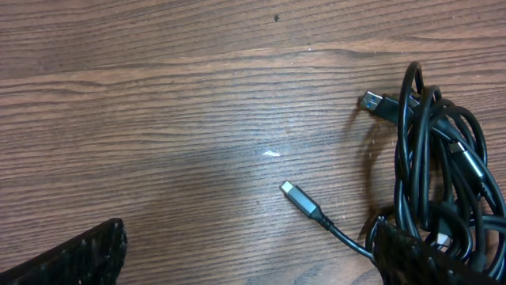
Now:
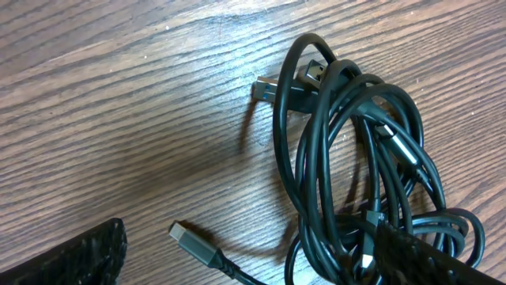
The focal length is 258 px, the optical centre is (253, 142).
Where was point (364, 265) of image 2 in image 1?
[440, 242]
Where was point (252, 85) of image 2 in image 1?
[359, 97]
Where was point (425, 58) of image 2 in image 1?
[488, 108]
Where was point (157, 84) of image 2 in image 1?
[295, 81]
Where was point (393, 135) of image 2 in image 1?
[464, 151]
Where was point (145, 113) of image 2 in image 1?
[283, 98]
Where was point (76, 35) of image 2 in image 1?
[252, 41]
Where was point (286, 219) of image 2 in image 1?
[368, 203]
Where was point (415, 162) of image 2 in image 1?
[481, 176]
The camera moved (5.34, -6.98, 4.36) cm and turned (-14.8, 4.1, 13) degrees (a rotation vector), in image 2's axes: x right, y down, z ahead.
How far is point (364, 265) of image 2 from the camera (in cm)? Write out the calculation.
Same point in image 1: (440, 242)
Lens distortion: small
Corrected for the turn = (440, 242) rotated by (14.8, -4.1, -13) degrees = (415, 131)
Disparity in y = 131 - 265 = -134 px
Pixels from centre = 131 - 142 = -11 px
Depth = (focal length × move down - pixels from centre × move ahead) / disparity = (258 × (-6.98) - (-11) × 4.36) / (-134) = (-1800.84 - (-47.96)) / (-134) = -1752.88 / (-134) = 13.1 cm
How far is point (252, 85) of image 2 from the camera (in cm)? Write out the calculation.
Same point in image 1: (359, 97)
Lens distortion: small
Corrected for the turn = (359, 97) rotated by (14.8, -4.1, -13) degrees = (326, 3)
Disparity in y = 3 - 85 = -82 px
Pixels from centre = 3 - 142 = -139 px
Depth = (focal length × move down - pixels from centre × move ahead) / disparity = (258 × (-6.98) - (-139) × 4.36) / (-82) = (-1800.84 - (-606.04)) / (-82) = -1194.8 / (-82) = 14.6 cm
